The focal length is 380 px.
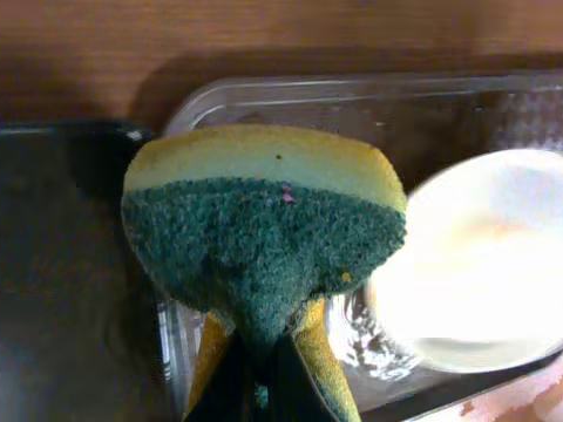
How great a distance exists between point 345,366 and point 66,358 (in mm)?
212

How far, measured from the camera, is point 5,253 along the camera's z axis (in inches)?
8.17

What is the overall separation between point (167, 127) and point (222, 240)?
160 mm

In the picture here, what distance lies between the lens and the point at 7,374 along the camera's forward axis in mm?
226

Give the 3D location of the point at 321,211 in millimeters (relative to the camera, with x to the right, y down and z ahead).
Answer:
(8, 0, 79)

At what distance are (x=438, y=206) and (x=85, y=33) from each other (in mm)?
255

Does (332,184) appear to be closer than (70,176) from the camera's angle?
Yes

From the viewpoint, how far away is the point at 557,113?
331mm

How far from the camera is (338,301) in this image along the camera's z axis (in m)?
0.301

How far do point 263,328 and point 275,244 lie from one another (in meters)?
0.018

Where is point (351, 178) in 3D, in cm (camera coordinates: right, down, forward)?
(1.5, -0.7, 8.3)

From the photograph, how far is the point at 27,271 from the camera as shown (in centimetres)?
21.4

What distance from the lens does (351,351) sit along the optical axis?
31.8 cm

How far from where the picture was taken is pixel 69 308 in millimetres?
228

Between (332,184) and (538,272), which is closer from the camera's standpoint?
(332,184)

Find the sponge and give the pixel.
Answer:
(264,236)

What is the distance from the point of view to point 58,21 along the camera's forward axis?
189 mm

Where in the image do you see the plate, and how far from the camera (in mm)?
[499, 258], 313 mm

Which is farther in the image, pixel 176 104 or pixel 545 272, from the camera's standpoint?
pixel 545 272
